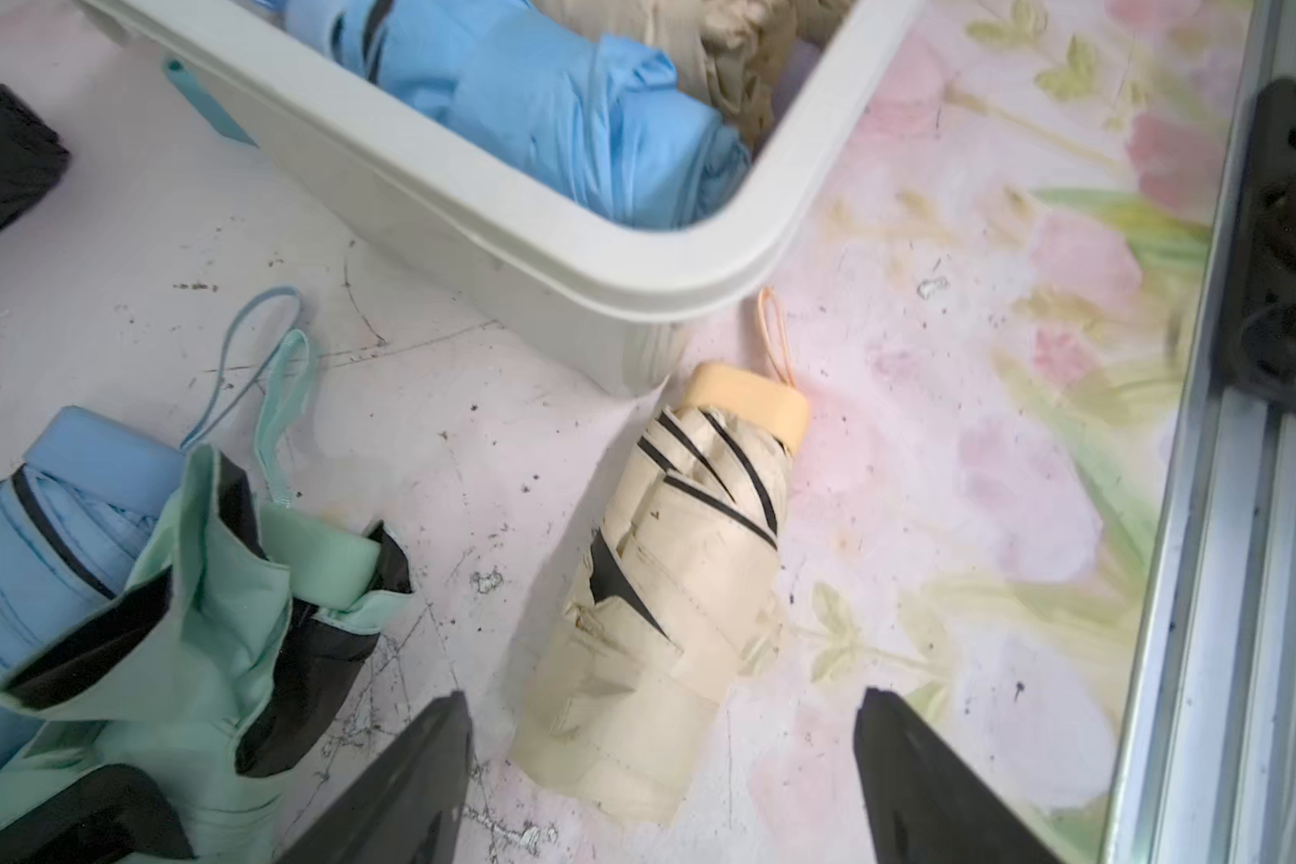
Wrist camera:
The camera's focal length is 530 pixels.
> How far into the scene is the cream umbrella @ (679, 571), counting from the camera? Tell me briefly.
I'd say 18.3 cm.
> Roughly how long would you say the cream umbrella @ (679, 571) is? Tell me briefly.
I'd put the cream umbrella @ (679, 571) at 18.7 cm.
> Let's figure out how wide the cream umbrella @ (679, 571) is. Tell me briefly.
roughly 6.8 cm
> Estimate the camera's range to the mat @ (941, 475). Tell me briefly.
The depth is 24.6 cm.
